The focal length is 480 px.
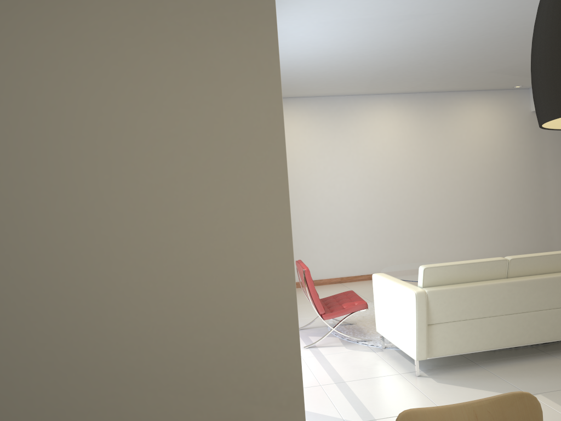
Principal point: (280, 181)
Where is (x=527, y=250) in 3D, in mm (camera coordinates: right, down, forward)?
(4504, 1247, 8850)

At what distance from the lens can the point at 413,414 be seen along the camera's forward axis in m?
1.54

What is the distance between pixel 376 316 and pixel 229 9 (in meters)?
3.57

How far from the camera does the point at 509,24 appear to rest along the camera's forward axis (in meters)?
5.10

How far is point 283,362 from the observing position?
216 cm

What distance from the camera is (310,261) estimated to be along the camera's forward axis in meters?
8.15

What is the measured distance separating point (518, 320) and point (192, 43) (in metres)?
3.60

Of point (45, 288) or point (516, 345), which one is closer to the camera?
point (45, 288)

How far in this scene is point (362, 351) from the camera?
475 centimetres

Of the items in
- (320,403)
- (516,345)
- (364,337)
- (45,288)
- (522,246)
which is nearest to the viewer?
(45,288)

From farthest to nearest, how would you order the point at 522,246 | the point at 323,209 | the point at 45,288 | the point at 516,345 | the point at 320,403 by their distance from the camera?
the point at 522,246, the point at 323,209, the point at 516,345, the point at 320,403, the point at 45,288

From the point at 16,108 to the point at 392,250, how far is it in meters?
7.23

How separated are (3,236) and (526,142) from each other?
29.5 ft

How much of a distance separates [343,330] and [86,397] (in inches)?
152

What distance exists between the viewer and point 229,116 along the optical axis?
216cm

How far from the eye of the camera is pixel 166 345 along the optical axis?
81.8 inches

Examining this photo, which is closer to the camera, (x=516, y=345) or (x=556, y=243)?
(x=516, y=345)

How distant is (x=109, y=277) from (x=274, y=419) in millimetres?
956

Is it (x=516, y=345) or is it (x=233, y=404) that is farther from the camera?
(x=516, y=345)

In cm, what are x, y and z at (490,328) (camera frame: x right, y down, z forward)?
(176, 124, 408)

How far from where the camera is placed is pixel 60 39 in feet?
6.70

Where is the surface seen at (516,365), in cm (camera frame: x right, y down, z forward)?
(201, 156, 412)

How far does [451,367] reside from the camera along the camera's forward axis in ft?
13.8
